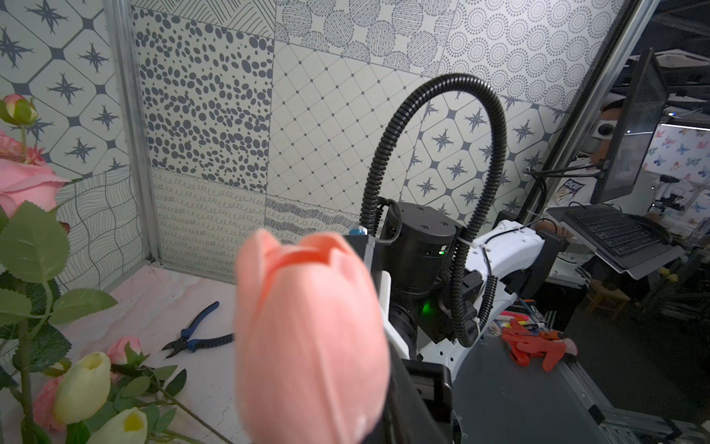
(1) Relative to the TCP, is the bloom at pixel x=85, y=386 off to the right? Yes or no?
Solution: no
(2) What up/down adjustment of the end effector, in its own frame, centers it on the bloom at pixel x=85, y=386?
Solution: 11.5 centimetres down
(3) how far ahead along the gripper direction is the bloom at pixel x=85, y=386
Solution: 5.7 centimetres
